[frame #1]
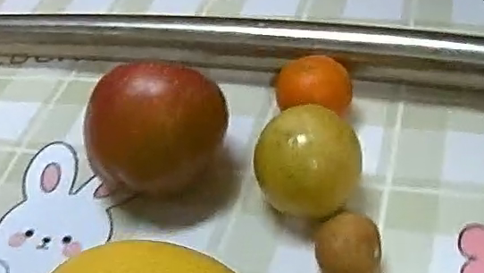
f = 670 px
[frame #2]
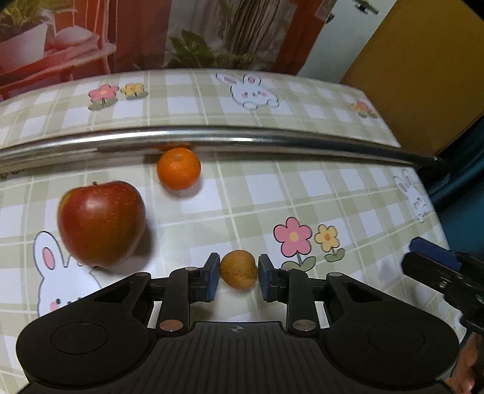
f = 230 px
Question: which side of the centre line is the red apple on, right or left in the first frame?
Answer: left

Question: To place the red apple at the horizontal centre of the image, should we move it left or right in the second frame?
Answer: right

